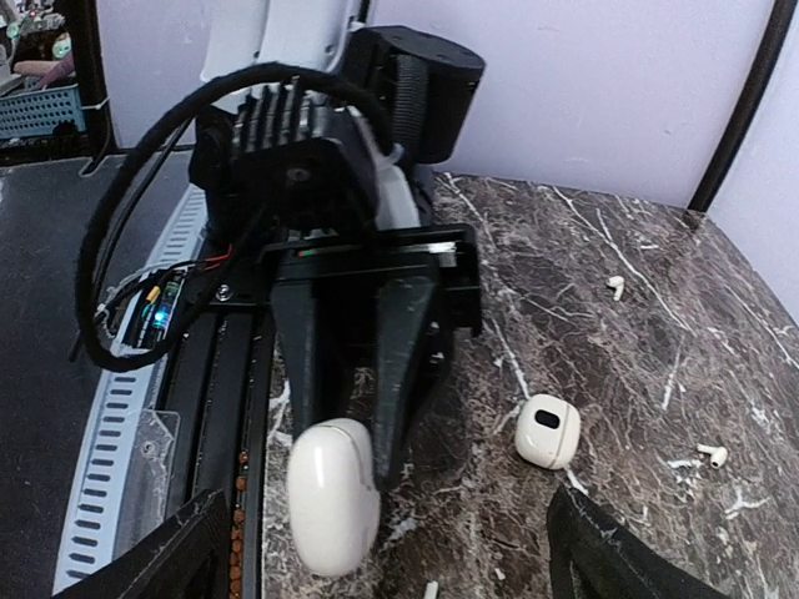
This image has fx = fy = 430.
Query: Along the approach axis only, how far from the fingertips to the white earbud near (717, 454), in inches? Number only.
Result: 4.9
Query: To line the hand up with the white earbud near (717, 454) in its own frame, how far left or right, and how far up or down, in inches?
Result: 10.7 to the right; 5.6 down
